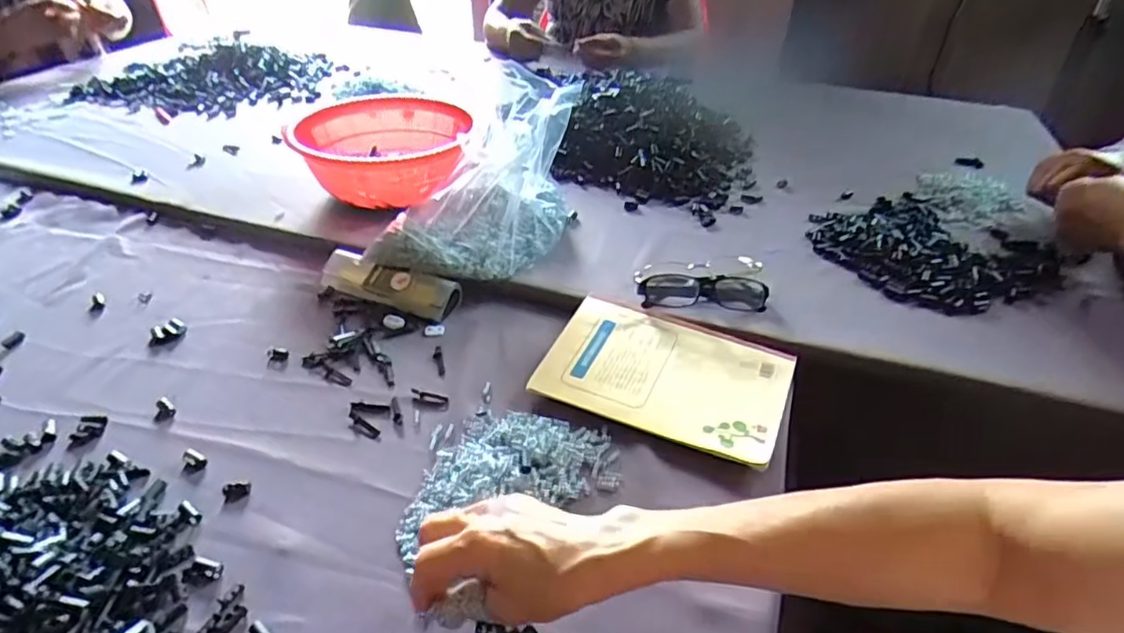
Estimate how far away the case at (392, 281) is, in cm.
65.7
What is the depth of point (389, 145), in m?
0.763
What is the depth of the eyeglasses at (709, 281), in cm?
64.3
